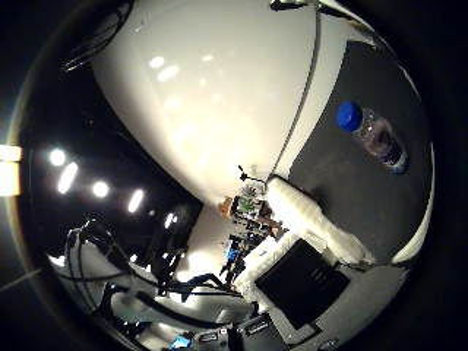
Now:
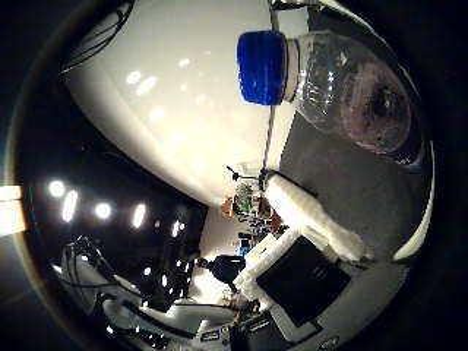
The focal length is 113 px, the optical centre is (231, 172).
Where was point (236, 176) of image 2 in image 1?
[244, 177]
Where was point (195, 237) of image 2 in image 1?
[185, 232]
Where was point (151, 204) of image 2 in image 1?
[149, 191]
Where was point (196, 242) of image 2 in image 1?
[185, 237]
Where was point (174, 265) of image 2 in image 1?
[161, 257]
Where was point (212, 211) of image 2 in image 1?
[207, 209]
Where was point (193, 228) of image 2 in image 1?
[185, 223]
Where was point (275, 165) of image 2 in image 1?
[285, 171]
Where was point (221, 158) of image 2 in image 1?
[233, 157]
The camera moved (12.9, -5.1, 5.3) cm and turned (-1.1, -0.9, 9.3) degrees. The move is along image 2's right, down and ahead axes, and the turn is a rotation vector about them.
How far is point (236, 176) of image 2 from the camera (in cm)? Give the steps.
In image 1: (244, 177)
Lens distortion: small
Without the rotation = (244, 177) rotated by (1.1, 0.9, -9.3) degrees = (246, 173)
Disparity in x = 246 - 236 = 10 px
Pixels from centre = 246 - 231 = 15 px
Depth = (focal length · move right - pixels from centre · move ahead) / disparity = (113 · 12.9 - 15 · 5.3) / 10 = (1457.7 - 79.5) / 10 = 1378.2 / 10 = 137.8 cm
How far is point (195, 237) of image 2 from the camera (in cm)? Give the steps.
In image 1: (185, 232)
Lens distortion: too large to triangulate
Depth ≈ 556.1 cm
